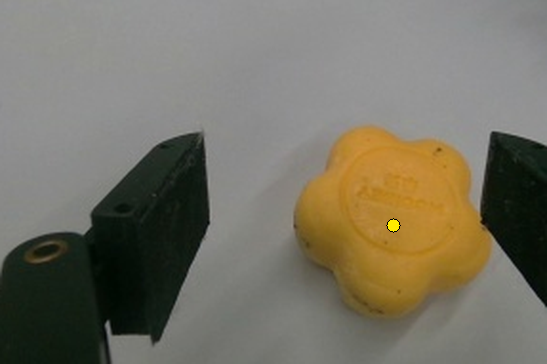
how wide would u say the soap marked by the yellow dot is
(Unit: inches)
2.4 in
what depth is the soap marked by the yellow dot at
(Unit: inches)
5.0 in
